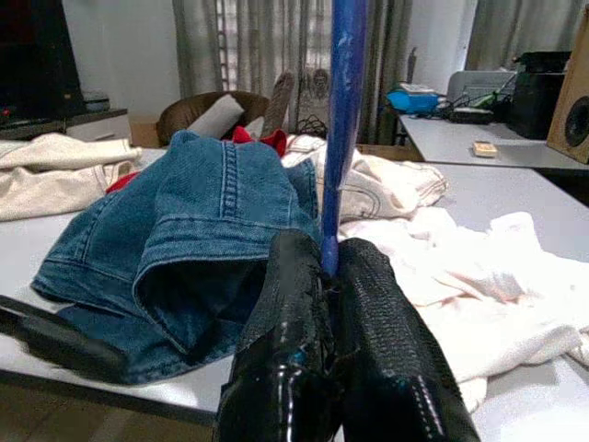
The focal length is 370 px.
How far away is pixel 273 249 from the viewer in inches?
3.49

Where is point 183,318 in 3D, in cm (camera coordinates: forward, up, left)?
(26.8, -7.3, 8.0)

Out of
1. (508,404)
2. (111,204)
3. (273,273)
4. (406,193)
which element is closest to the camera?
(273,273)

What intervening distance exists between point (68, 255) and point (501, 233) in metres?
0.386

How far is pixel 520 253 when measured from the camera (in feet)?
0.996

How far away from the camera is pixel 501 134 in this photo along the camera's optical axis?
103.8 centimetres

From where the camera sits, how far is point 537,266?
0.302 m

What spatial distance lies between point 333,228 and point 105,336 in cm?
27.6

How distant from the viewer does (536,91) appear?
0.994m

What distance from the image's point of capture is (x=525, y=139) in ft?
3.220

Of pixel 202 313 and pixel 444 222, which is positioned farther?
pixel 444 222

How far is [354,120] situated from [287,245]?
3.3 centimetres

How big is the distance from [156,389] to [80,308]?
0.427 feet

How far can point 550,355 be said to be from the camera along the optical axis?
0.263 m

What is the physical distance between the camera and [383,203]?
0.428m

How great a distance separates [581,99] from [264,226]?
0.914 meters

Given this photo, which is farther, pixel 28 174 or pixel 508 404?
pixel 28 174

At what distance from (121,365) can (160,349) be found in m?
0.031

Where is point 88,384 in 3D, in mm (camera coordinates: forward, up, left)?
(253, -115, 141)

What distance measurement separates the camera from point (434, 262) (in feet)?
1.036

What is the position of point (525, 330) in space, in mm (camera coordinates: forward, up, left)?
(260, -80, -164)

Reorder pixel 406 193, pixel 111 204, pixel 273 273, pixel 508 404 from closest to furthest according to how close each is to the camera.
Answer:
1. pixel 273 273
2. pixel 508 404
3. pixel 111 204
4. pixel 406 193

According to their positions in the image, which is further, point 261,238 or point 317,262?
point 261,238
